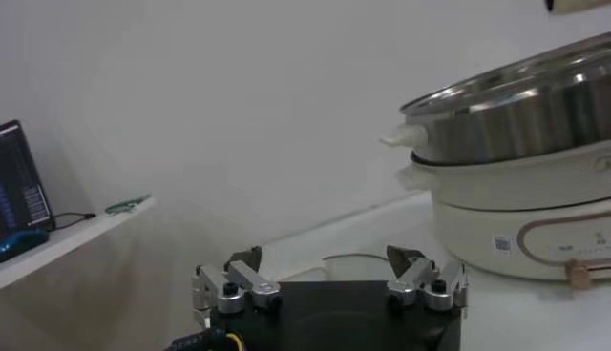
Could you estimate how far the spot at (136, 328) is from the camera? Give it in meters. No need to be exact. Roughly 0.86 m from the viewpoint.
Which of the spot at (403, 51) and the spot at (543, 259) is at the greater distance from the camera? the spot at (403, 51)
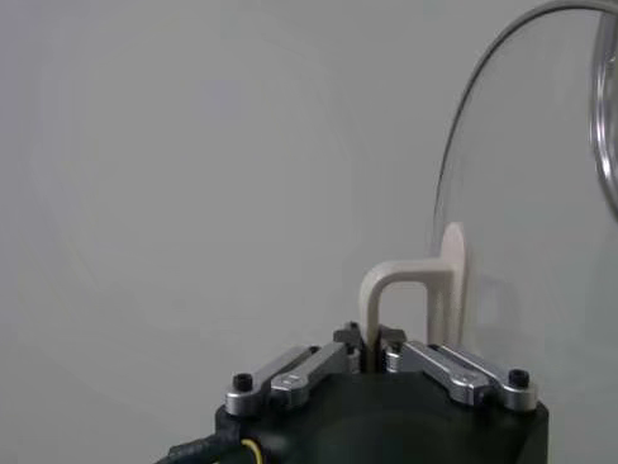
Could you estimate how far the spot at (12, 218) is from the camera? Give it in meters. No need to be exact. Roughly 0.73 m from the viewpoint.
